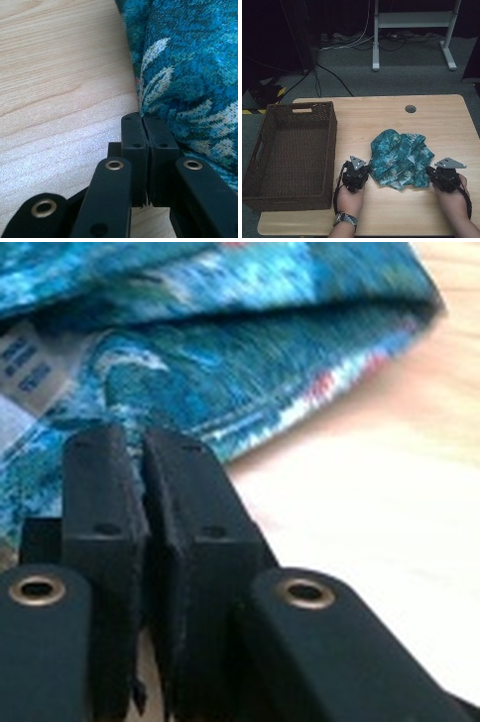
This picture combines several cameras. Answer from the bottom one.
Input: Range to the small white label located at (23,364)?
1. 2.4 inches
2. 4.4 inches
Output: 2
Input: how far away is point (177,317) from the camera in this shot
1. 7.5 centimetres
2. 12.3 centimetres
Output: 2
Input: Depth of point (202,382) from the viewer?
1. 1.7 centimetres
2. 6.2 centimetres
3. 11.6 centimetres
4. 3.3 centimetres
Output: 3
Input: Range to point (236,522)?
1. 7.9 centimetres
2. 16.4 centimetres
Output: 1
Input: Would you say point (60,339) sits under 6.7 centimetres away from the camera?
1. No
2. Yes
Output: 1
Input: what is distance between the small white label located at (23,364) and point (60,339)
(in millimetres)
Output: 9 millimetres
